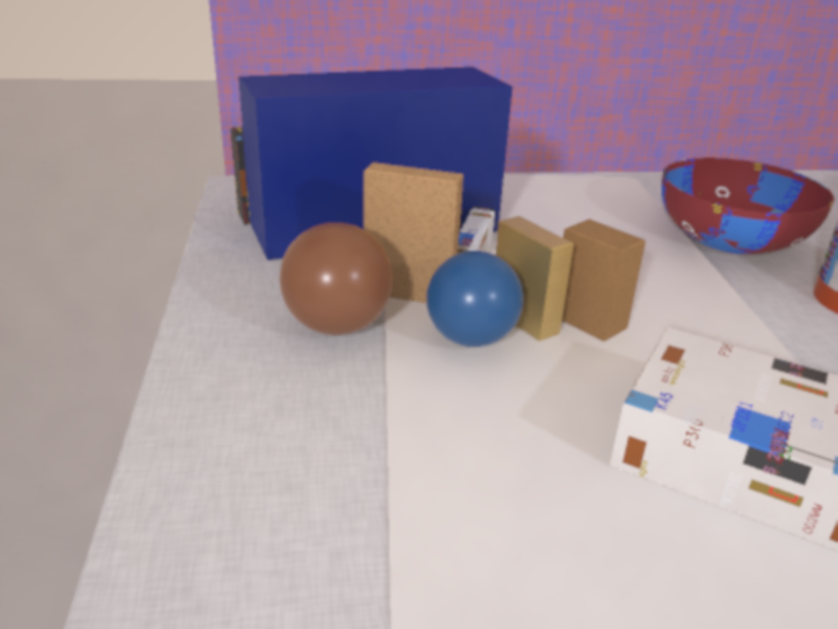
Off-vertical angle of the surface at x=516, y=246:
0 degrees
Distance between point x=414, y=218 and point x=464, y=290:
7.4 cm
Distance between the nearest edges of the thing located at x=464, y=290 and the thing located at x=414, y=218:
1.2 cm
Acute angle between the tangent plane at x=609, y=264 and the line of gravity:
1 degree
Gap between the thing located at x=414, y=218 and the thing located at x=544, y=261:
2.6 cm
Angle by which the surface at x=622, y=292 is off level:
89 degrees
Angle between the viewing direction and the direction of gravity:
60 degrees
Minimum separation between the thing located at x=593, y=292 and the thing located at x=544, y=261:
1.1 cm
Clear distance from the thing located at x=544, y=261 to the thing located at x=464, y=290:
0.6 cm
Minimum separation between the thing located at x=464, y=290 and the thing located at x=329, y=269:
2.1 cm
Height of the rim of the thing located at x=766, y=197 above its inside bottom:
4.2 cm
